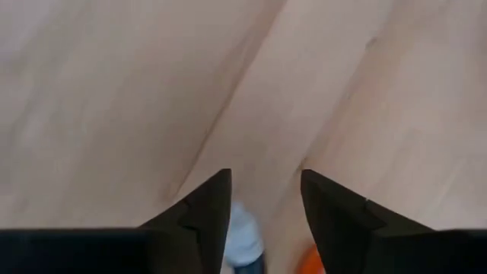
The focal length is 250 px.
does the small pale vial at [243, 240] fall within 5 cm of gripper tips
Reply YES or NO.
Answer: YES
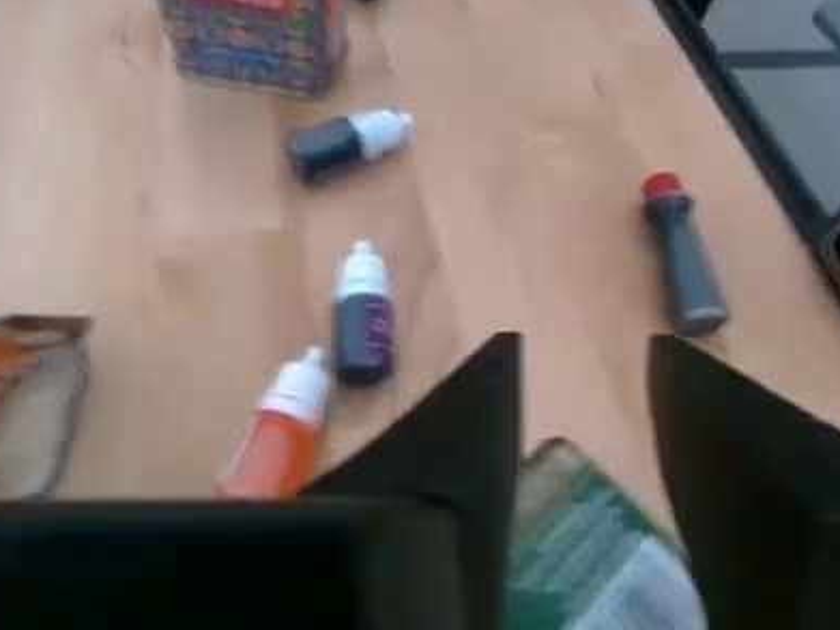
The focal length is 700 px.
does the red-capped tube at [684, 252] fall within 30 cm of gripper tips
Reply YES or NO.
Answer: YES
